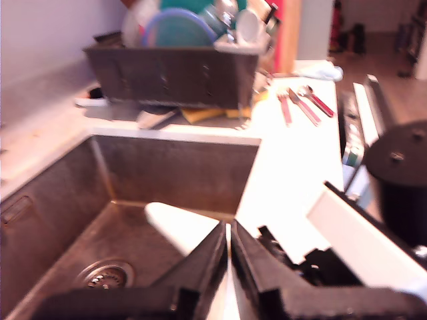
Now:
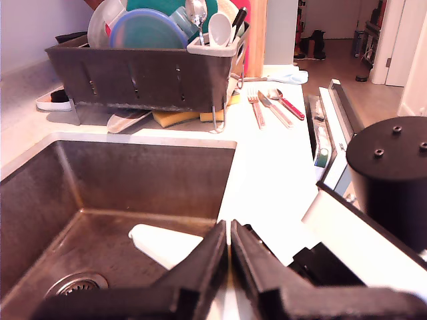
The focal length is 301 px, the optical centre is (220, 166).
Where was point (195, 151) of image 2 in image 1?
[220, 148]
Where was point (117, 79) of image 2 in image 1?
[148, 76]
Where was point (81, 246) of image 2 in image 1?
[112, 235]
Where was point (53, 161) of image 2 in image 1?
[88, 154]
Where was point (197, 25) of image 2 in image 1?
[225, 23]
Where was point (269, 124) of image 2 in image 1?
[296, 121]
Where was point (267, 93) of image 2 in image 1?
[297, 89]
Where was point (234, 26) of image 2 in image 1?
[262, 22]
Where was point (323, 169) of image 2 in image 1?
[352, 168]
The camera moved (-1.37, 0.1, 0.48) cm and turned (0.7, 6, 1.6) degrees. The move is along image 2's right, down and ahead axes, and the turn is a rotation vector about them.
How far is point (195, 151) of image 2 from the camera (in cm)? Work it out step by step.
Same point in image 1: (220, 148)
Lens distortion: small
With the camera's turn undone = (220, 148) rotated by (-0.7, -6, -1.6) degrees = (188, 152)
Shift in x = 188 - 195 = -7 px, too small to triangulate
Depth ≈ 57.6 cm
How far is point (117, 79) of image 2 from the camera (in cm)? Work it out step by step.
Same point in image 1: (148, 76)
Lens distortion: small
With the camera's turn undone = (148, 76) rotated by (-0.7, -6, -1.6) degrees = (111, 80)
Shift in x = 111 - 117 = -6 px, too small to triangulate
Depth ≈ 54.7 cm
